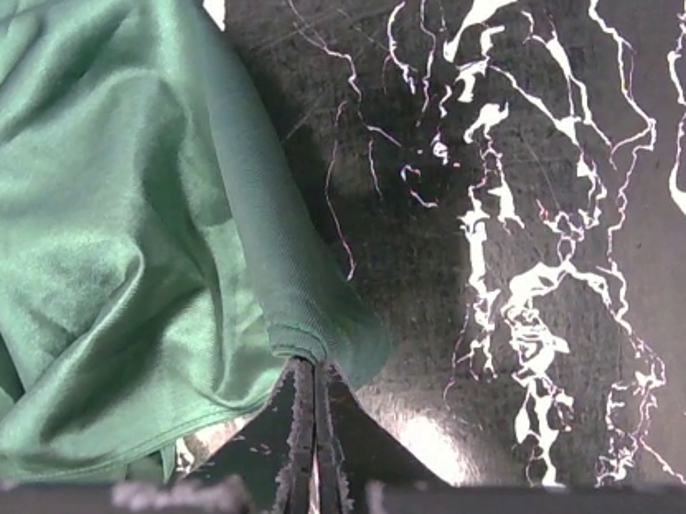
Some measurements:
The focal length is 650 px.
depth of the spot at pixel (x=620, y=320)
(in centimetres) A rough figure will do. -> 30cm
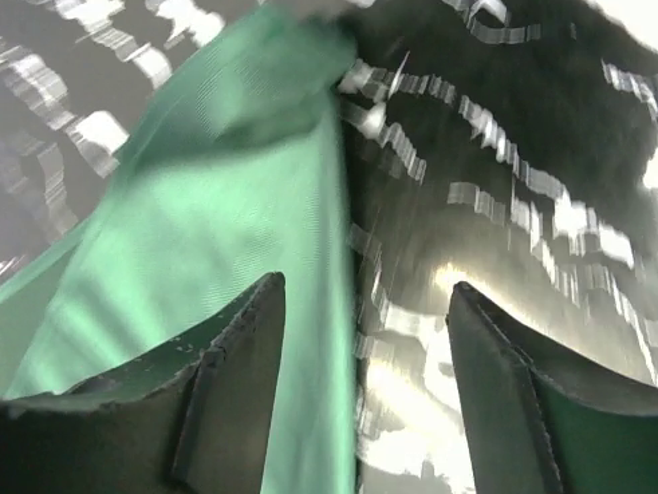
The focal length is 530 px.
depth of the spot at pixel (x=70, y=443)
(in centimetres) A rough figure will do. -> 5cm
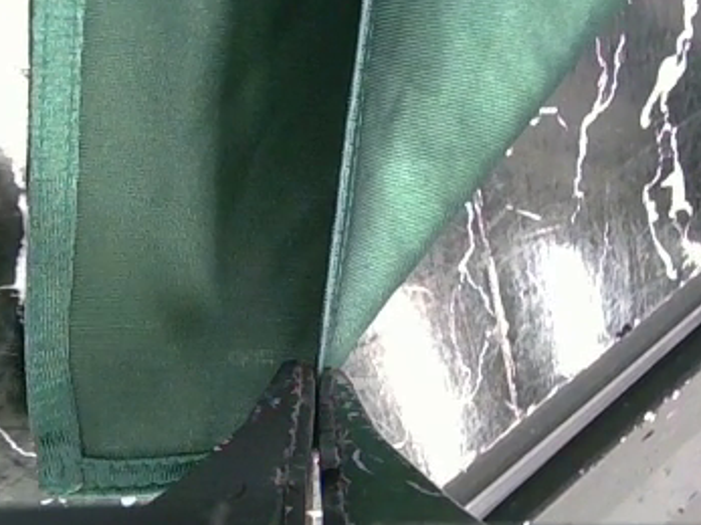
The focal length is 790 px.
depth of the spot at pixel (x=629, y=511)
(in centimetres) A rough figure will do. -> 30cm
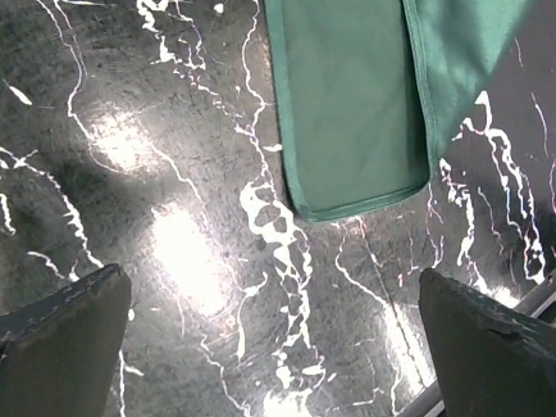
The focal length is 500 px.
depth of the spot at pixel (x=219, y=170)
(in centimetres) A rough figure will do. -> 26cm
